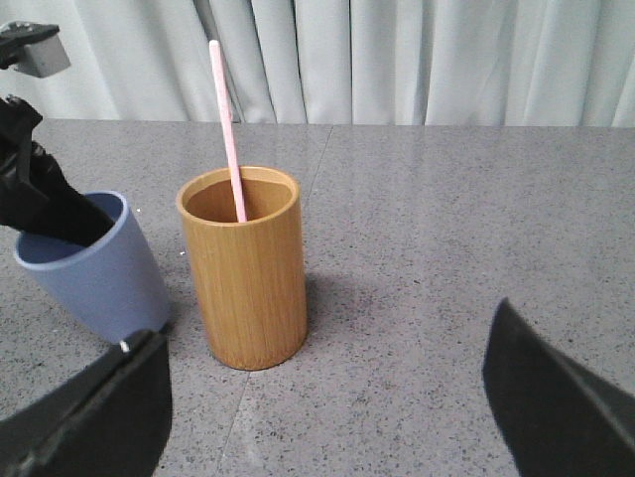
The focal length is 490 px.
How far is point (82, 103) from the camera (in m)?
0.81
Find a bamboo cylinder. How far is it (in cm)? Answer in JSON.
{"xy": [248, 263], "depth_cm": 31.0}
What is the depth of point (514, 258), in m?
0.46
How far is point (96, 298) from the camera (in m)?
0.34
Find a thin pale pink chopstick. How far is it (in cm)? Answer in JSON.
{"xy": [214, 47], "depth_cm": 32.1}
